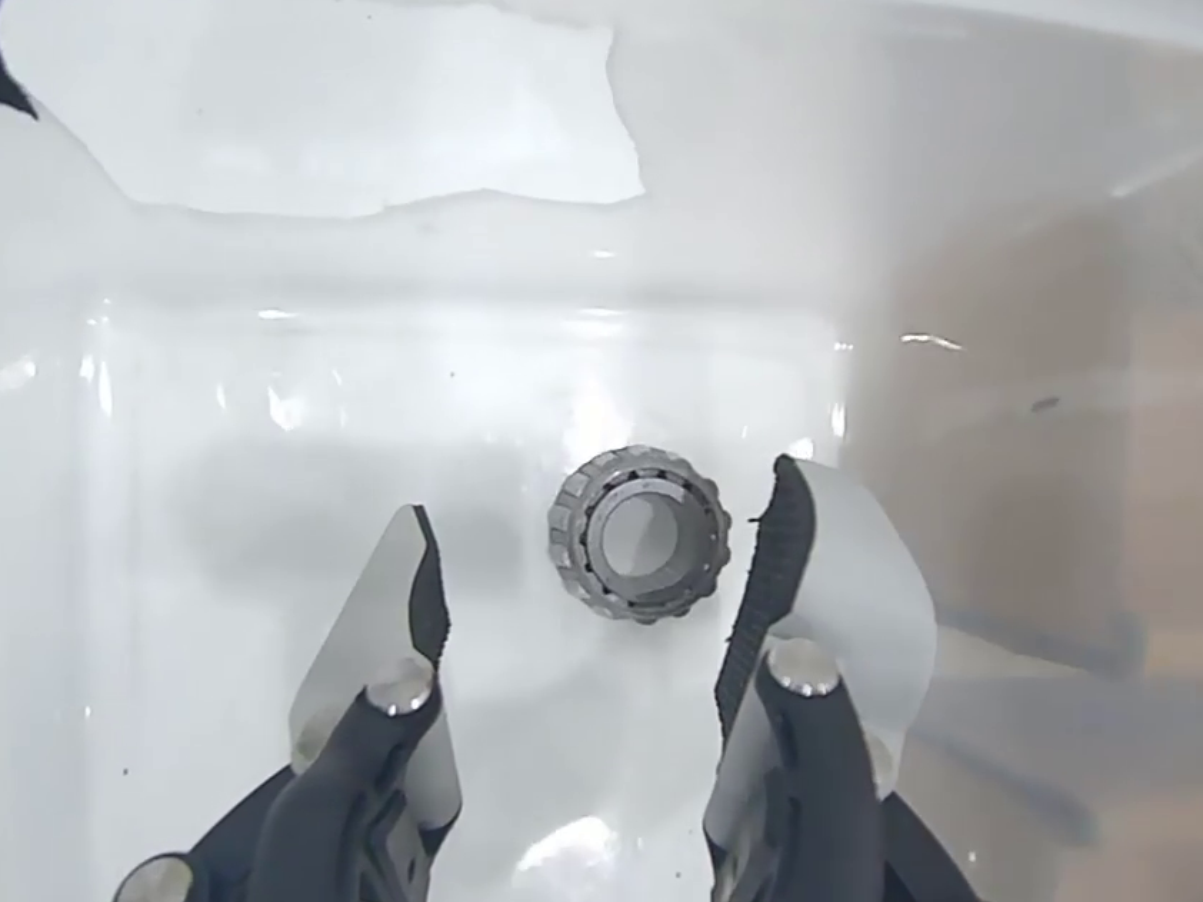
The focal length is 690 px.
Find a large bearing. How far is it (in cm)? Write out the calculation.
Location: (636, 522)
Opposite edges: (549, 534), (726, 534)
Apparent span = 726 - 549 = 177 px
Actual span ≈ 3.6 cm
Depth = focal length × actual span / apparent span = 690 × 3.6 / 177 = 14.0 cm
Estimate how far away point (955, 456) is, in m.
0.124
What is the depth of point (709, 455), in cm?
15.7
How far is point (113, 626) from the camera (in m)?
0.151
